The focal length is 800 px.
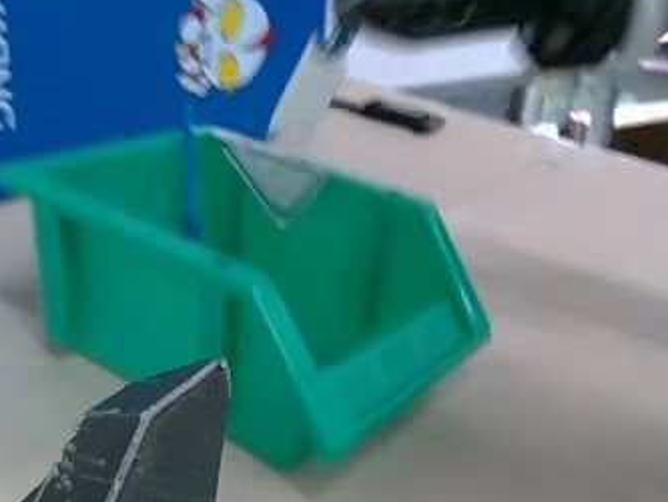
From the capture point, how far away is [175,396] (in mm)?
83

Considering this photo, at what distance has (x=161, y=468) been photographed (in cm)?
7.5

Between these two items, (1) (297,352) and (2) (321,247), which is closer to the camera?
(1) (297,352)

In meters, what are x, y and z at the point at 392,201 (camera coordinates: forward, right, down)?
(0.337, 0.025, -0.020)

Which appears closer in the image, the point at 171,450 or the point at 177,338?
the point at 171,450

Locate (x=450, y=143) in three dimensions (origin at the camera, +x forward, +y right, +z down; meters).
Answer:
(0.732, 0.106, -0.097)

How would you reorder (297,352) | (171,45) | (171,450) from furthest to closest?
(171,45)
(297,352)
(171,450)

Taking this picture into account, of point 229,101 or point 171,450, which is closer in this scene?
point 171,450

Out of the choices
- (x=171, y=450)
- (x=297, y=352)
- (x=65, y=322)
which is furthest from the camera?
(x=65, y=322)

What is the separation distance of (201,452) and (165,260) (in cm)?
19.2

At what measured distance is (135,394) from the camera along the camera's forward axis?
0.276 ft

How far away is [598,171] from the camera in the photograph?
695mm

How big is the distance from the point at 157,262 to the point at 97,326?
0.063 metres

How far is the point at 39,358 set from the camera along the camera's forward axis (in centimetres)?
34.0

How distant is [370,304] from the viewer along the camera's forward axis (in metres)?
0.354

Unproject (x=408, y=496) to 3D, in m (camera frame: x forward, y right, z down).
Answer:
(0.274, 0.026, 0.087)

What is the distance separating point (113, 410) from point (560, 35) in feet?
0.865

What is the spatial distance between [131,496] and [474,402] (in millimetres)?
284

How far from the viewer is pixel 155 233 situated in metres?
0.280

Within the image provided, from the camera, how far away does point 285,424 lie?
267mm

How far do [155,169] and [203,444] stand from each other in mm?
306

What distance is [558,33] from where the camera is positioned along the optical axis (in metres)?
0.300

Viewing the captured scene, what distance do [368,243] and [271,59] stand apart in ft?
0.993
